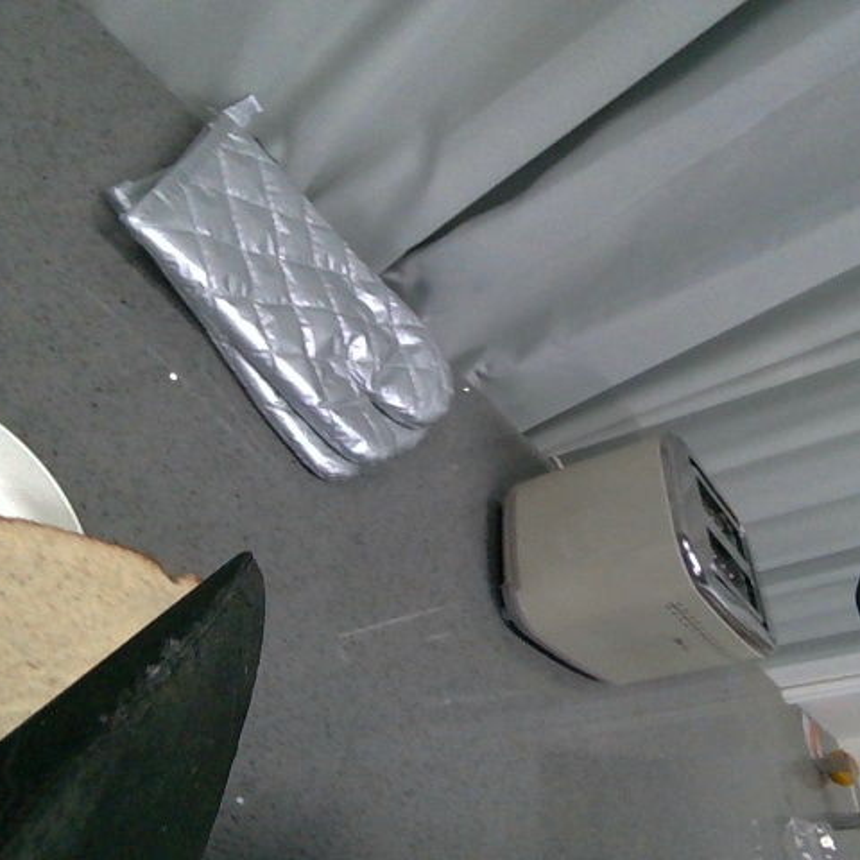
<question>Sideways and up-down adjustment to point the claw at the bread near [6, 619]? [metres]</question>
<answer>You point straight at the bread near [6, 619] after moving 0.187 metres to the left and 0.120 metres down.</answer>
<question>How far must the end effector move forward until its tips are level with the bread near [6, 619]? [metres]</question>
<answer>Moving straight along its axis, the tool tip reaches the level of the bread near [6, 619] after 0.114 metres.</answer>
